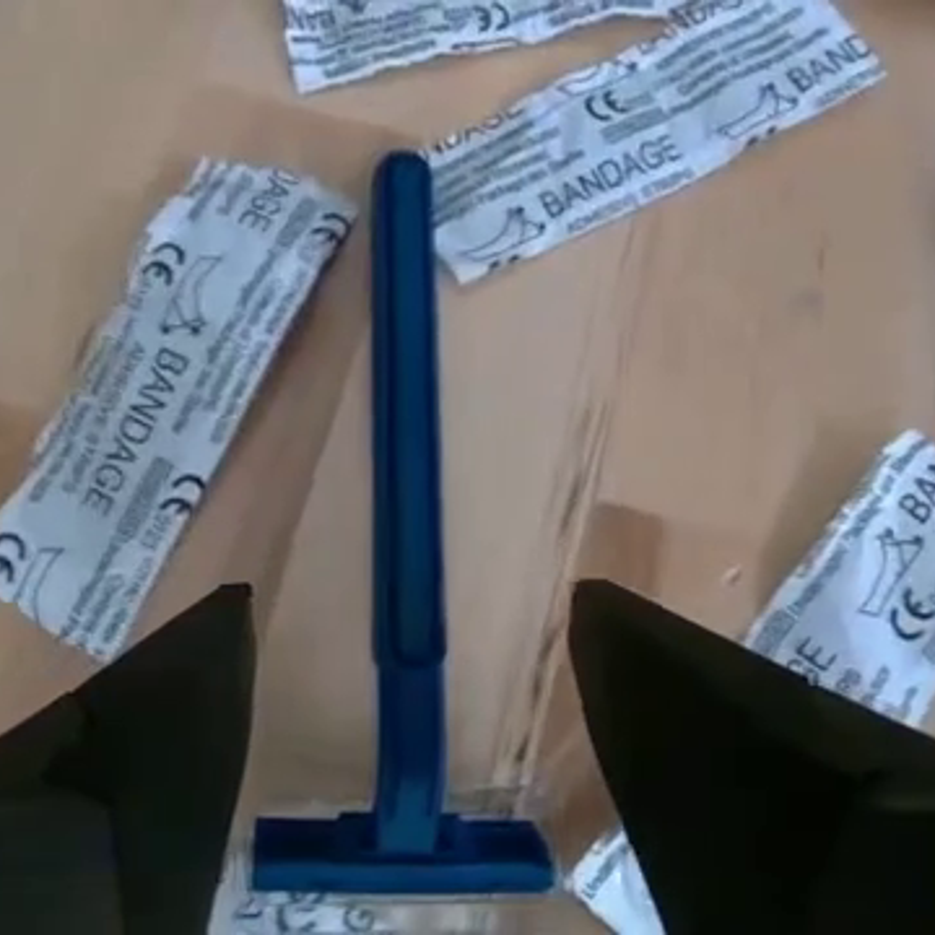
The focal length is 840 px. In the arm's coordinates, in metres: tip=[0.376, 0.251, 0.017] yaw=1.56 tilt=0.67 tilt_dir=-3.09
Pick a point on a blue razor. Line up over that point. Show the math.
Blue razor: at (403, 520)
Going straight down, the gripper lands at: (427, 614)
Error right in the image ~ -0.002 m
Error up in the image ~ 0.013 m
Image right, in the arm's axes = (cos(yaw), sin(yaw)) = (cos(1.56), sin(1.56)) = (0.011, 1.000)
Image up, in the arm's axes = (-sin(yaw), cos(yaw)) = (-1.000, 0.011)
Move = error right * image right + error up * image up = -0.002 * (0.011, 1.000) + 0.013 * (-1.000, 0.011) = (-0.013, -0.002) m
New position = tip + move = (0.376, 0.251) + (-0.013, -0.002) = (0.363, 0.249) m
Length of the move = sqrt((-0.013)**2 + (-0.002)**2) = 0.013 m
Lined up before moving (within 0.02 m)? 0.013 < 0.02, so yes
